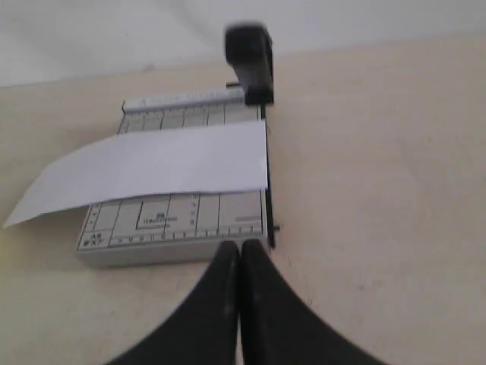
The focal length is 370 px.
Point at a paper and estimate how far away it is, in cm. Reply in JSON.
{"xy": [216, 159], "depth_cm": 39.7}
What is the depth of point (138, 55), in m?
0.616
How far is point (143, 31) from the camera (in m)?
0.582
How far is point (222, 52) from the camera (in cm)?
60.2
